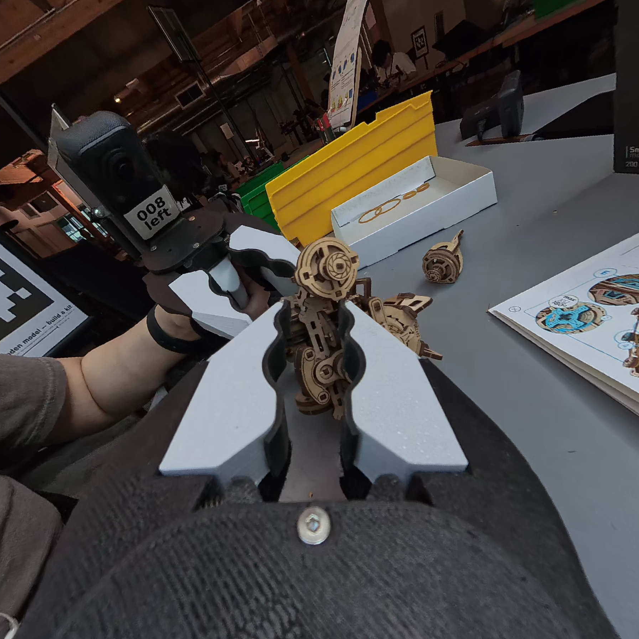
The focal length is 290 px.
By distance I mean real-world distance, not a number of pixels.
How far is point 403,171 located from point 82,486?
2179 millimetres

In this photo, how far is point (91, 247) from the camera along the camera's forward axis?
3.797 ft

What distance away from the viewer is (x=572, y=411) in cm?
13.2

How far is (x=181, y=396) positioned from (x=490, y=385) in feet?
0.52

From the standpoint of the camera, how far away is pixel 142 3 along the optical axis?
3.61 metres

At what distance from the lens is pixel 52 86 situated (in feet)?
12.48

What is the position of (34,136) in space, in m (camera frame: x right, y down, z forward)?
(-1.236, -0.795, 1.260)

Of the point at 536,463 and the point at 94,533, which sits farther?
the point at 536,463

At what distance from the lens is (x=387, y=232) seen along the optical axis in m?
0.32

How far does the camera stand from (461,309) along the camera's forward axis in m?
0.21

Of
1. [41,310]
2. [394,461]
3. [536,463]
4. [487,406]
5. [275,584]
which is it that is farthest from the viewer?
[41,310]

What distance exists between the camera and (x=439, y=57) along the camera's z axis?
4139 mm

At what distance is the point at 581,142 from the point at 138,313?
1174 millimetres

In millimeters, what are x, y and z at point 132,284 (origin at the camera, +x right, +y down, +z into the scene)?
(-769, -146, 1184)

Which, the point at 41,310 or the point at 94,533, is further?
the point at 41,310

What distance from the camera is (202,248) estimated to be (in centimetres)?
22.0

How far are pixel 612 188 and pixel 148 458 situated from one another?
0.35 meters

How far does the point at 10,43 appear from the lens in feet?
10.84

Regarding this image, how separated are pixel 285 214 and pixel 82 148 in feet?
1.03

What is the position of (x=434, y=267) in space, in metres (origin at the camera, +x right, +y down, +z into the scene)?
(0.096, -0.043, 0.239)

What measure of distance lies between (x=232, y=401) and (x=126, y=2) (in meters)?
5.71

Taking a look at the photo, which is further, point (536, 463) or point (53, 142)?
point (53, 142)

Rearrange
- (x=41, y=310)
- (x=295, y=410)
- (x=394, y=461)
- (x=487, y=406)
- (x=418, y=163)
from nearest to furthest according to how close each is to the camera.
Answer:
(x=394, y=461)
(x=487, y=406)
(x=295, y=410)
(x=418, y=163)
(x=41, y=310)
